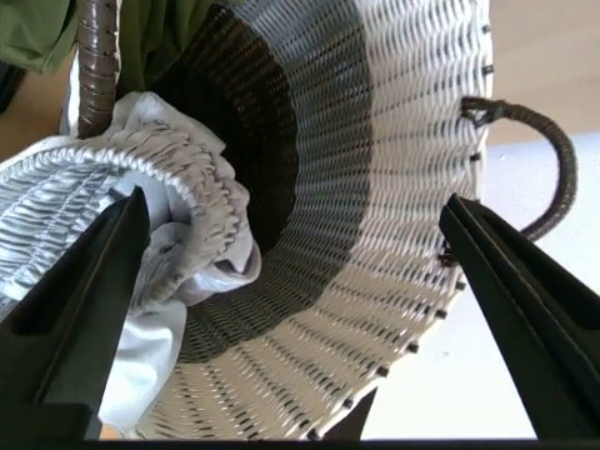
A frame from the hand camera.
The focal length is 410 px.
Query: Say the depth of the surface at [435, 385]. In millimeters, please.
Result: about 799 mm
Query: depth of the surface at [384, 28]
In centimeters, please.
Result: about 45.3 cm
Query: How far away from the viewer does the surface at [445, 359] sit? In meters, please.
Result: about 0.805 m
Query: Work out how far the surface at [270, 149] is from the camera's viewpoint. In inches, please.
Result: about 25.3 in
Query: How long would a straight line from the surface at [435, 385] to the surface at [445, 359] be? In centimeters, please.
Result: about 5.3 cm
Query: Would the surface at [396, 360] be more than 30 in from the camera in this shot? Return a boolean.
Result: false
